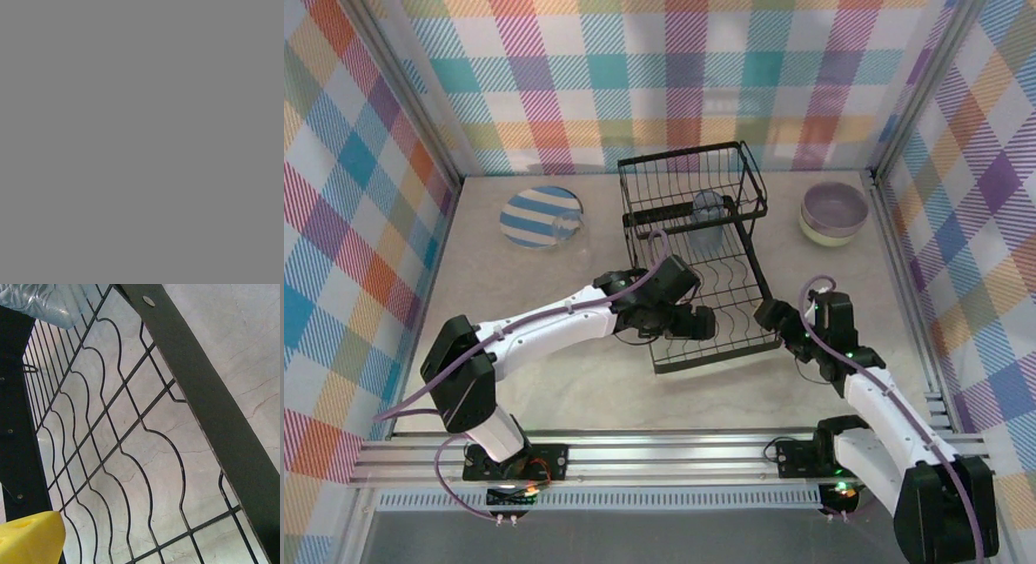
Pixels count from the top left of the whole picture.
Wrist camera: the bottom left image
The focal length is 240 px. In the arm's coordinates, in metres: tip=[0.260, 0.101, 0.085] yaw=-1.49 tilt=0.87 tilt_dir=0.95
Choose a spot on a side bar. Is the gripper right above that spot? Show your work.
Side bar: at (226, 425)
Where the gripper would land: (260, 493)
Error right in the image ≈ 0.009 m (as if seen from straight overhead; perspective puts the point's pixel left of the landing spot)
Error up in the image ≈ 0.038 m
Image right, in the arm's axes = (cos(yaw), sin(yaw)) = (cos(-1.49), sin(-1.49)) = (0.081, -0.997)
Image up, in the arm's axes = (-sin(yaw), cos(yaw)) = (0.997, 0.081)
Move = error right × image right + error up × image up = 0.009 × (0.081, -0.997) + 0.038 × (0.997, 0.081) = (0.039, -0.006) m
Target = tip + move = (0.260, 0.101) + (0.039, -0.006) = (0.299, 0.095) m
Distance to move = √(0.039² + (-0.006)²) = 0.039 m
Lined up (within 0.02 m)? 0.039 ≥ 0.02, so no
